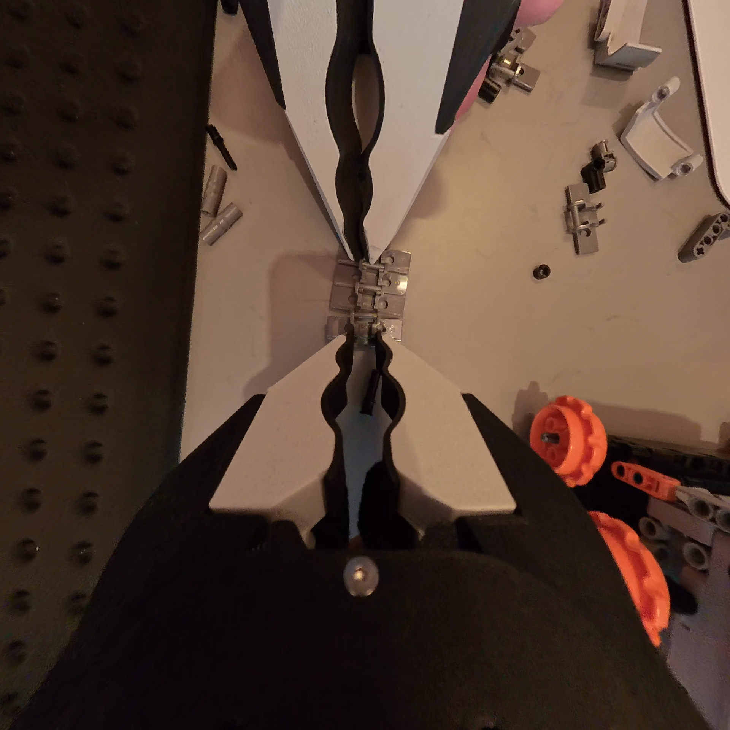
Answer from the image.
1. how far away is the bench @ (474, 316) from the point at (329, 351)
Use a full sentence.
The 3D distance between the point at (329, 351) and the bench @ (474, 316) comes to 9.1 cm.
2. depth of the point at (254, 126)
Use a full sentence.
The camera sees the point at (254, 126) at a depth of 16.3 cm.
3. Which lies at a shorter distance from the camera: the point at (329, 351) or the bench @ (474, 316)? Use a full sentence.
Of the point at (329, 351) and the bench @ (474, 316), the one in front from the camera's view is the point at (329, 351).
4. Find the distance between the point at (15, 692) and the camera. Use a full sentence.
The photo places the point at (15, 692) at a depth of 12.9 cm.
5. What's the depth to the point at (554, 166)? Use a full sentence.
The point at (554, 166) lies at roughly 17.0 cm from the camera.
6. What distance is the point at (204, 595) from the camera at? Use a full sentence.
The distance between the camera and the point at (204, 595) comes out to 4.7 cm.
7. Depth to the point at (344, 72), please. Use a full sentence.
Relative to the camera, the point at (344, 72) sits at a depth of 10.9 cm.
